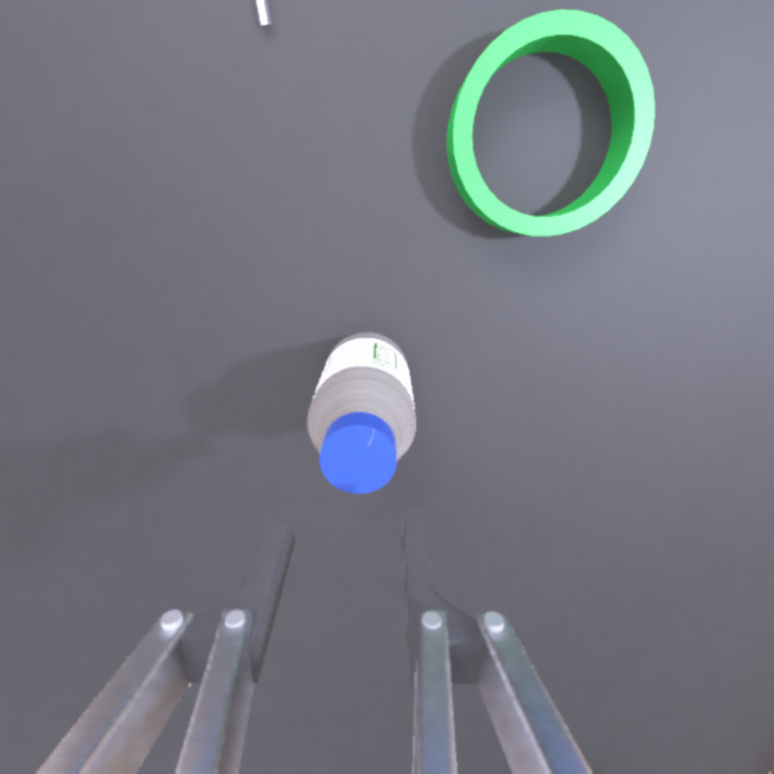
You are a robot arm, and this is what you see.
### Does the roll of tape located at [621, 96] sit on the left-hand side of the gripper in this picture?
Nope.

### How far to the side of the end effector does the bottle located at [362, 412] lie? Reply in plain English.
0.4cm right.

### What planar nudge makes the fingers point straight at the spot at pixel [383, 460]? Reply in plain English.
The move is 1.2cm right and 1.0cm up.

### If the gripper moves 30cm in the direction it points, is it still short of the roll of tape located at [621, 96], or not?
Nope.

### The spot at pixel [702, 313] sits on which side of the fingers, left or right? Reply in plain English.
Right, that's it.

### How far are the fingers' ends from the spot at pixel [225, 38]? Reply in plain English.
The spot at pixel [225, 38] is 23.5cm away.

